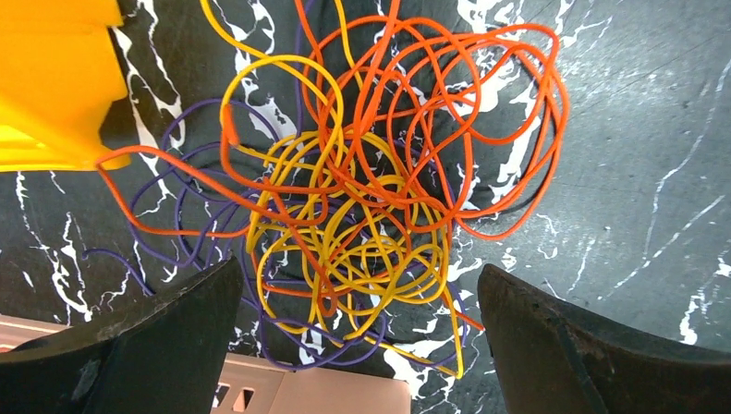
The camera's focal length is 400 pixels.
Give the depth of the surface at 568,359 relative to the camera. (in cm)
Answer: 8.1
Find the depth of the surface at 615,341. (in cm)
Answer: 7.2
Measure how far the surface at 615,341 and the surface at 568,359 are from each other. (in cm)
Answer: 1.2
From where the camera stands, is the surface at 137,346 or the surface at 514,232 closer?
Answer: surface at 137,346
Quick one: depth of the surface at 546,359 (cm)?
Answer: 9.1
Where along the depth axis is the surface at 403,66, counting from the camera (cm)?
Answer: 15.4
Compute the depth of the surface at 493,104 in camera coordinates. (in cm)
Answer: 15.5
